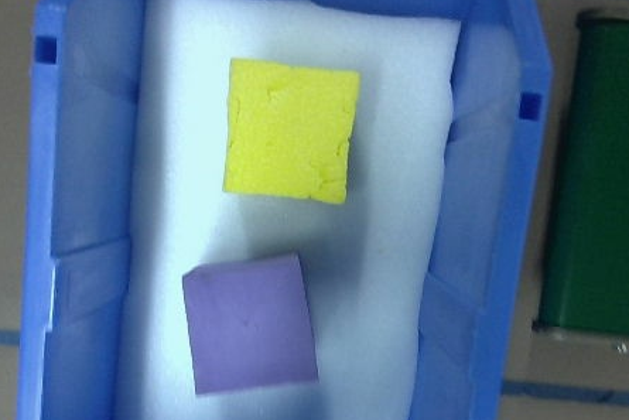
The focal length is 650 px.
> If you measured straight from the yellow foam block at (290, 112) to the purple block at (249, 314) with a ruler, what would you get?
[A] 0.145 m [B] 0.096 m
[B]
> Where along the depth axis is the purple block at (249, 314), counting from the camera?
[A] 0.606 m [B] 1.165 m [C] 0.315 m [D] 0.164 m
[C]
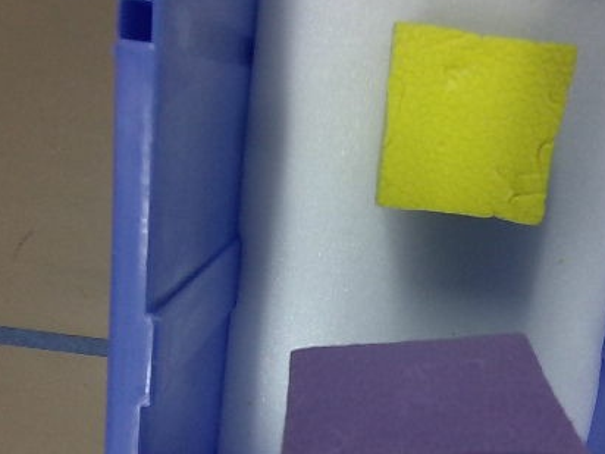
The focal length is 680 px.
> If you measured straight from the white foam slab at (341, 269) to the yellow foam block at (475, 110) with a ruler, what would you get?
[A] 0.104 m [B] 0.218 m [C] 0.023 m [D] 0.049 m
[A]
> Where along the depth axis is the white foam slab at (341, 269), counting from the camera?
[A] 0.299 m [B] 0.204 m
[A]
